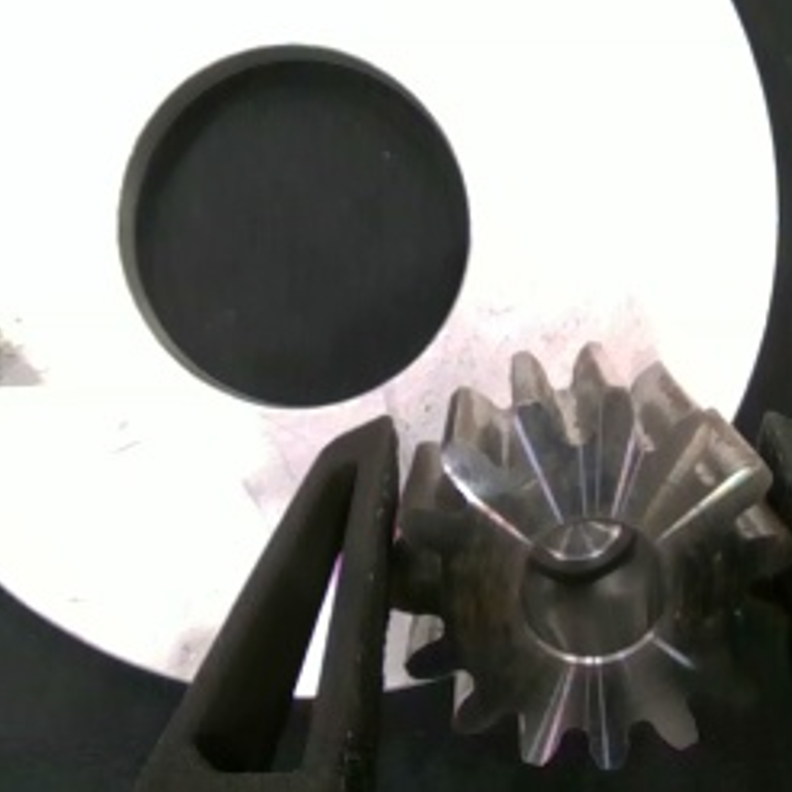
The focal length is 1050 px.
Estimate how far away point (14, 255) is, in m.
0.152
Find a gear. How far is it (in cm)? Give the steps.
Position in the image: (597, 536)
Opposite edges: (483, 729), (672, 377)
Span in the image = √((672 − 483)² + (729 − 377)²) = 400 px
Real span ≈ 4.2 cm
Depth = focal length × real span ÷ span in the image = 1050 × 4.2 ÷ 400 = 11.0 cm
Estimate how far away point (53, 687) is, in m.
0.167
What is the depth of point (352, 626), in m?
0.088
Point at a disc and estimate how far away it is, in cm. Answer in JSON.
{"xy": [37, 37], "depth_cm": 14.8}
